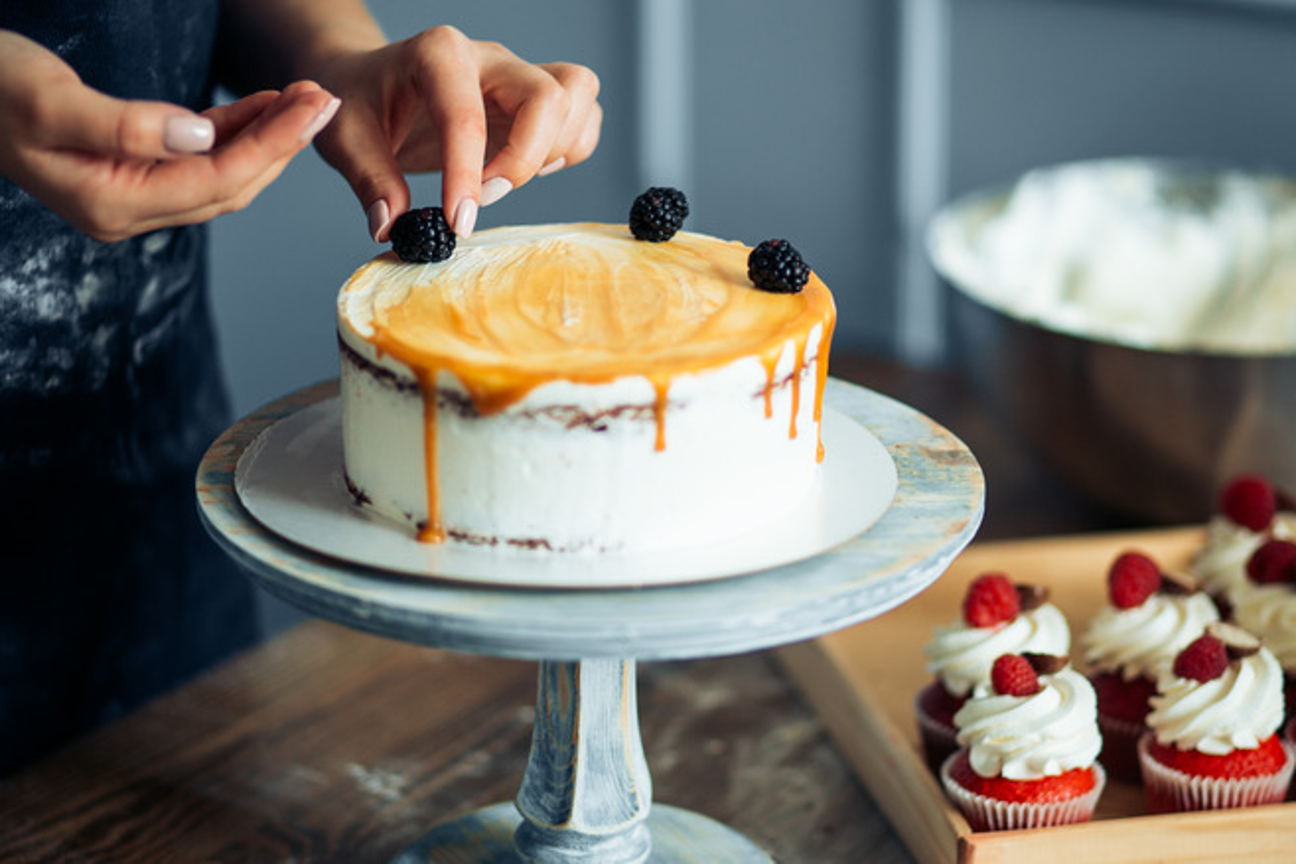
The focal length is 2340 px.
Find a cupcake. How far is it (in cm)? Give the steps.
Pixel: (1139, 648)
Edges: (1107, 770), (1158, 567)
Size in the image = sqrt((1158 - 1107)^2 + (770 - 567)^2) = 209 px
Real size: about 9.5 cm
Depth = focal length * real size / size in the image = 2340 * 9.5 / 209 = 106.4 cm
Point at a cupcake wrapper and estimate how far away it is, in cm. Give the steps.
Pixel: (1020, 809)
Edges: (947, 795), (1093, 807)
Size in the image = sqrt((1093 - 947)^2 + (807 - 795)^2) = 146 px
Real size: about 6.0 cm
Depth = focal length * real size / size in the image = 2340 * 6.0 / 146 = 96.2 cm
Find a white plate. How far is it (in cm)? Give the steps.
Pixel: (371, 541)
Edges: (241, 500), (868, 523)
Size in the image = sqrt((868 - 241)^2 + (523 - 500)^2) = 627 px
Real size: about 22.8 cm
Depth = focal length * real size / size in the image = 2340 * 22.8 / 627 = 85.1 cm
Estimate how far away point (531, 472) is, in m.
0.834
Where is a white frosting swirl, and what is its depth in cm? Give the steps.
Pixel: (1032, 728)
Edges: (957, 742), (1093, 719)
Size in the image = sqrt((1093 - 957)^2 + (742 - 719)^2) = 138 px
Real size: about 5.6 cm
Depth = focal length * real size / size in the image = 2340 * 5.6 / 138 = 95.0 cm
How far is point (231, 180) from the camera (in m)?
0.794
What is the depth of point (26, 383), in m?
0.985
